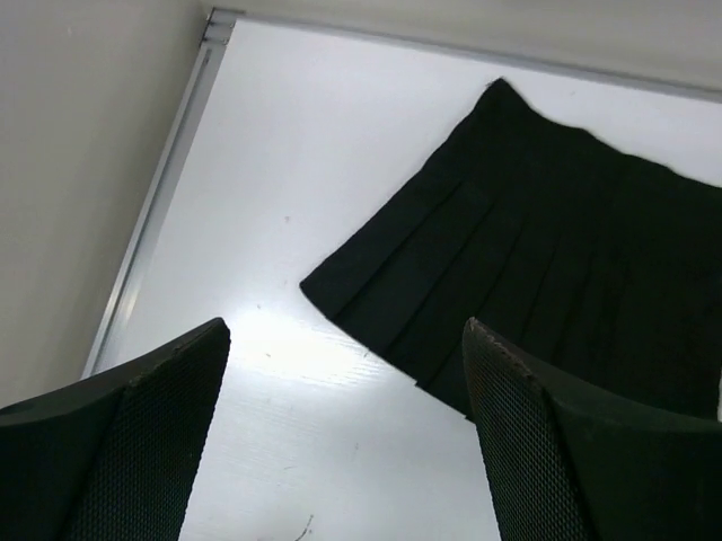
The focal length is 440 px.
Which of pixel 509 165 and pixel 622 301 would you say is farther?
pixel 509 165

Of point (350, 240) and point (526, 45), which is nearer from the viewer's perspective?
point (350, 240)

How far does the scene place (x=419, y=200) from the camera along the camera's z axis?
55.8cm

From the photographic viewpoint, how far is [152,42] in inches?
22.28

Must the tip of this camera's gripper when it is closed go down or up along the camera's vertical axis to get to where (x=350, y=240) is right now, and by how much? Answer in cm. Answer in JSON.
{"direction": "up", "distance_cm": 5.9}

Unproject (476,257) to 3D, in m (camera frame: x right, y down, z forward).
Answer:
(0.138, -0.021, 0.531)

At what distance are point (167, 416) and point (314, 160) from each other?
0.511m

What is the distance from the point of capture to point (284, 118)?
1.961 ft

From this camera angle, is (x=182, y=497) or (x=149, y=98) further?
(x=149, y=98)

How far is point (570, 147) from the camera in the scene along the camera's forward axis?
57.1 cm

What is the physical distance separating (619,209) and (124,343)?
63.0 centimetres

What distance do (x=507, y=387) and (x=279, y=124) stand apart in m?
0.561

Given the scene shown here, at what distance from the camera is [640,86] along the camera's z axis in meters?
0.593

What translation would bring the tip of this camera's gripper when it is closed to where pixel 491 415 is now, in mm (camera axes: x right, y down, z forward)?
(41, 21, -32)

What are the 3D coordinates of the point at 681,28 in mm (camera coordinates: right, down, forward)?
(381, -293, 522)

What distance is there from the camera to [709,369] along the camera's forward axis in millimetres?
496

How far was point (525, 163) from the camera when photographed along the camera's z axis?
22.35 inches

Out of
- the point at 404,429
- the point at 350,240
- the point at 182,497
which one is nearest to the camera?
the point at 182,497

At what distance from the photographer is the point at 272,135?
23.29 inches

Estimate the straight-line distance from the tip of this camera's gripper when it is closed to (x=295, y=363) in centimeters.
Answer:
38.6

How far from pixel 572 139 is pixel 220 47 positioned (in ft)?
1.670

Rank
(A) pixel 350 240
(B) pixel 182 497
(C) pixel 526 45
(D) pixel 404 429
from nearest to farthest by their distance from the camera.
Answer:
(B) pixel 182 497, (D) pixel 404 429, (A) pixel 350 240, (C) pixel 526 45

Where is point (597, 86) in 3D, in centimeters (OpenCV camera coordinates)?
(32.0, -25.6, 59.5)

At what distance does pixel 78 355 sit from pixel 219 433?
0.707ft

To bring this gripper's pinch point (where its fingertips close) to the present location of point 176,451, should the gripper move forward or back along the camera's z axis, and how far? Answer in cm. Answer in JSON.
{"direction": "back", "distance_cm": 4.0}

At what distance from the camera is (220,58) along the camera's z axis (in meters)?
0.634

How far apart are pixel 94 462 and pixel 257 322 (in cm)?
46.3
